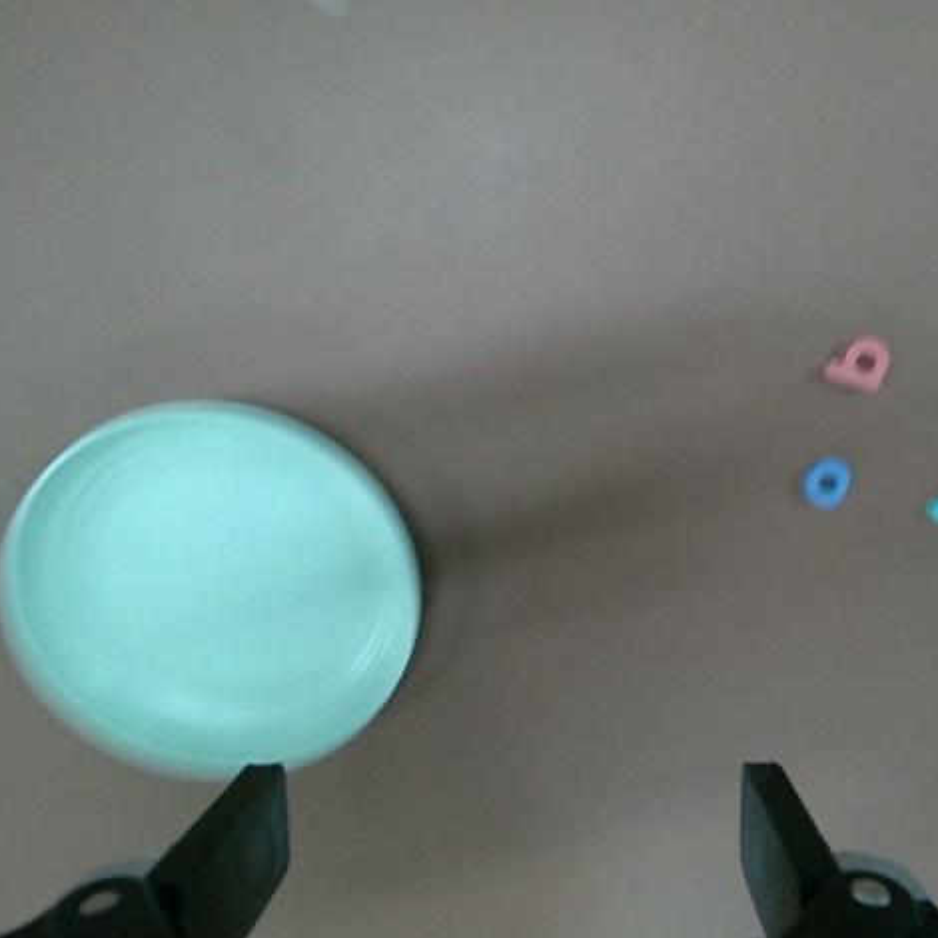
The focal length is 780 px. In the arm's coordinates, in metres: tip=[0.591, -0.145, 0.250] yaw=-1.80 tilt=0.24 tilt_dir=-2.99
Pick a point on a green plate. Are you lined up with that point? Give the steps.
Green plate: pixel (210, 583)
Where the gripper would land: (501, 460)
Offset right in the picture ≈ -0.153 m
Offset up in the picture ≈ -0.057 m
Picture right, in the arm's axes = (cos(yaw), sin(yaw)) = (cos(-1.80), sin(-1.80)) = (-0.227, -0.974)
Picture up, in the arm's axes = (-sin(yaw), cos(yaw)) = (0.974, -0.227)
Move = offset right × picture right + offset up × picture up = -0.153 × (-0.227, -0.974) + (-0.057) × (0.974, -0.227) = (-0.021, 0.162) m
Target = tip + move = (0.591, -0.145) + (-0.021, 0.162) = (0.570, 0.017) m
Distance to move = √((-0.021)² + 0.162²) = 0.163 m
Lined up (within 0.02 m)? 0.163 ≥ 0.02, so no
